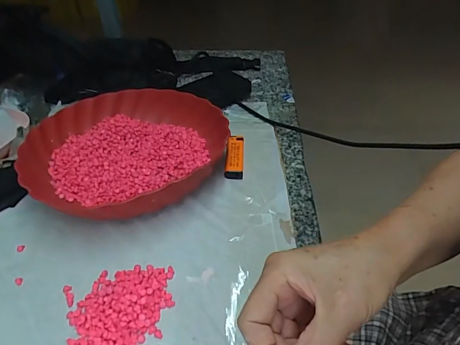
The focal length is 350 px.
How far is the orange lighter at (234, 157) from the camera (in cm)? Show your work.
Opposite edges: (236, 136), (233, 179)
Real span ≈ 5.7 cm
Span in the image = √((236 - 233)² + (179 - 136)²) = 43 px
Distance from the camera = focal length · real span / span in the image = 350 · 5.7 / 43 = 46.4 cm
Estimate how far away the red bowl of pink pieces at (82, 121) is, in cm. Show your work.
Opposite edges: (17, 179), (229, 126)
Real span ≈ 27.6 cm
Span in the image = √((229 - 17)² + (179 - 126)²) = 219 px
Distance from the camera = focal length · real span / span in the image = 350 · 27.6 / 219 = 44.1 cm
